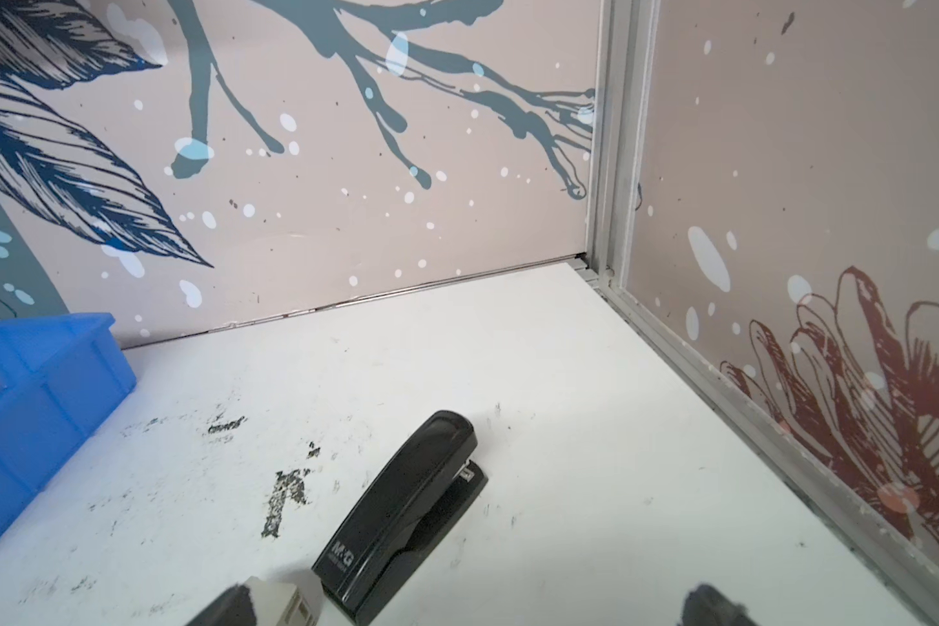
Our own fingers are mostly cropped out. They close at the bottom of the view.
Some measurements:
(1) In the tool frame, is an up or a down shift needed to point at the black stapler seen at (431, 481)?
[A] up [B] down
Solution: B
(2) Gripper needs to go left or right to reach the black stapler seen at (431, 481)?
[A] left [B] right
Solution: A
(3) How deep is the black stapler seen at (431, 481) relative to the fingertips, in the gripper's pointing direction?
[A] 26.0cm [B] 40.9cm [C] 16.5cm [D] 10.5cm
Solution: D
